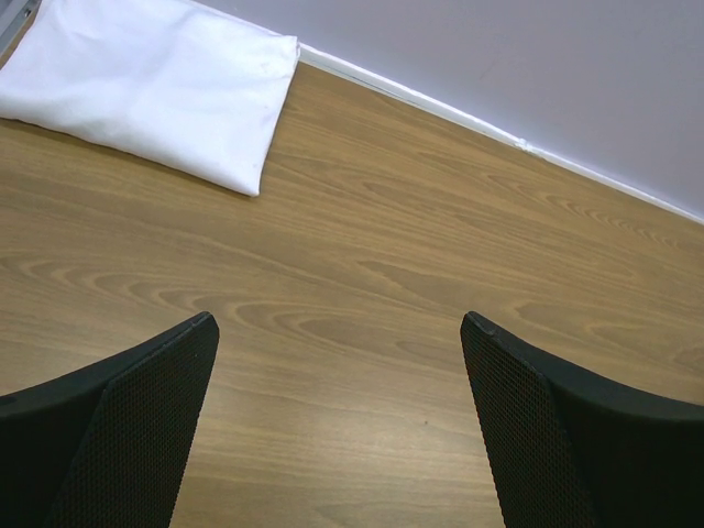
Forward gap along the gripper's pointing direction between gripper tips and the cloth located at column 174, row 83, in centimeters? 30.4 cm
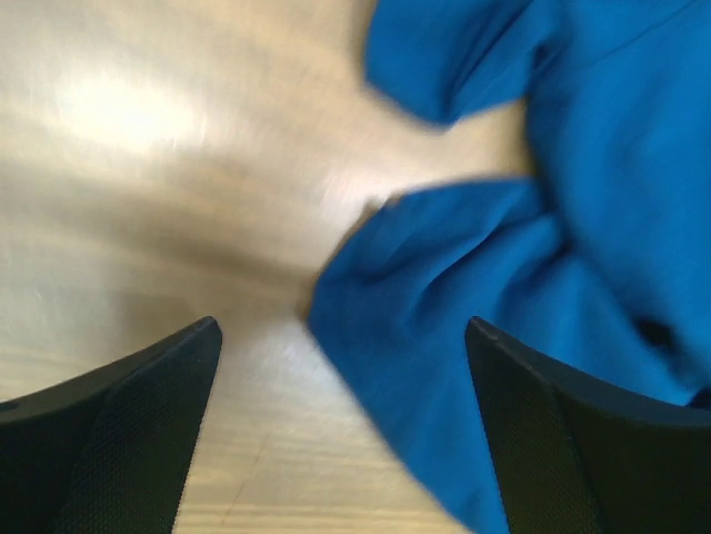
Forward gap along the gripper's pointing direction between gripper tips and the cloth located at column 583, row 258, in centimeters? 5.6 cm
